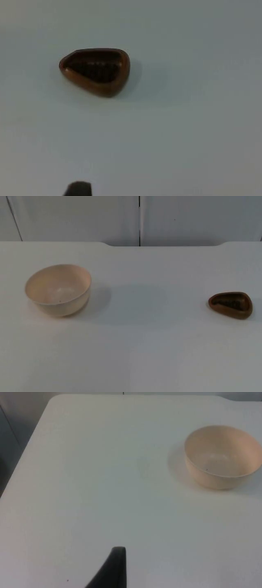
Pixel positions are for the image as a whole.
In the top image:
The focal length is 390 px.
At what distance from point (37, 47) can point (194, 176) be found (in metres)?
0.30

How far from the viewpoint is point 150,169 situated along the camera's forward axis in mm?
440

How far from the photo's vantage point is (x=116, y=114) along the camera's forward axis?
49.1 centimetres

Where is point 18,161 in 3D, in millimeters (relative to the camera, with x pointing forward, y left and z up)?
(446, 129, -74)

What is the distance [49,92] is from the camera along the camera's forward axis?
0.52 metres

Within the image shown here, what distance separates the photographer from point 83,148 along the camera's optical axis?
0.46m

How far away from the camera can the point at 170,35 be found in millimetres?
588

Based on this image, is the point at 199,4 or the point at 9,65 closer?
the point at 9,65

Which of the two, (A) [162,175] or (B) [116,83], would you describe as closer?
(A) [162,175]

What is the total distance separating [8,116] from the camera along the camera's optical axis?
1.605 ft

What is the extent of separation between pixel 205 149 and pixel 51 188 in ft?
0.58

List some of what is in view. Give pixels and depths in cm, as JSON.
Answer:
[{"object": "cup", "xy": [95, 71], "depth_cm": 52.5}]

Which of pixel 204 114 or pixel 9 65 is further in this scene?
pixel 9 65

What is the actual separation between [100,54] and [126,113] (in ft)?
0.32

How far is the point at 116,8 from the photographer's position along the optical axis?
63.3 centimetres

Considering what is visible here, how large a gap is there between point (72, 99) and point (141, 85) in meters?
0.09

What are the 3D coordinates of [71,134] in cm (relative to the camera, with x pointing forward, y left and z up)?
(47.2, 7.2, -4.4)

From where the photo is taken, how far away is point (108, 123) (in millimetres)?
483
